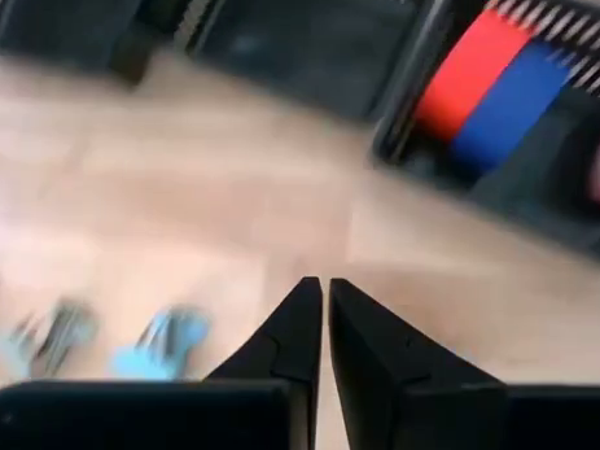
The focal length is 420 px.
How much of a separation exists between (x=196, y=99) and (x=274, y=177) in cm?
7.7

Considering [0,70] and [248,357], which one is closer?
[248,357]

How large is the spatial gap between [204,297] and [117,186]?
0.317ft

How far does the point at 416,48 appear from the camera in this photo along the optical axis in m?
0.21

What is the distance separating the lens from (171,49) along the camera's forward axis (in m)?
0.28

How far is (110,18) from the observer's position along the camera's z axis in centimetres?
29.3

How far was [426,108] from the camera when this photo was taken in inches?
8.49

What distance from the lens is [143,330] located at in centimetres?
26.2

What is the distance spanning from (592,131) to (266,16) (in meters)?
0.21

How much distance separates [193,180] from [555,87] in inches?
8.02

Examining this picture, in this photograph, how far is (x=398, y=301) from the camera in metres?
0.24

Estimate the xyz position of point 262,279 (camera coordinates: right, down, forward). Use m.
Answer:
(-0.023, 0.033, 0.255)

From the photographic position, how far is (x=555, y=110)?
0.24m

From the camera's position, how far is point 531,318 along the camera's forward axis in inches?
9.14

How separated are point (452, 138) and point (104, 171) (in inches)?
8.65

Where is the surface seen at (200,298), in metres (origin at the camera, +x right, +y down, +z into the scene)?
(-0.062, 0.046, 0.259)

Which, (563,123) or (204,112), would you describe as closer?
(563,123)

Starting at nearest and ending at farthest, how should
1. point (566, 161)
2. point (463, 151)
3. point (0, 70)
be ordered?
point (463, 151) → point (566, 161) → point (0, 70)

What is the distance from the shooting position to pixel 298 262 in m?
0.25

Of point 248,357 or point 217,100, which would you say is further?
point 217,100

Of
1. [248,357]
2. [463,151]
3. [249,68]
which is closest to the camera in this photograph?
[248,357]

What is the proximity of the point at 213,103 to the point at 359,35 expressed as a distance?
0.338 ft

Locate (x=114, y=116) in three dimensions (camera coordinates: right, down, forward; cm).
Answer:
(-12.7, -7.5, 28.5)
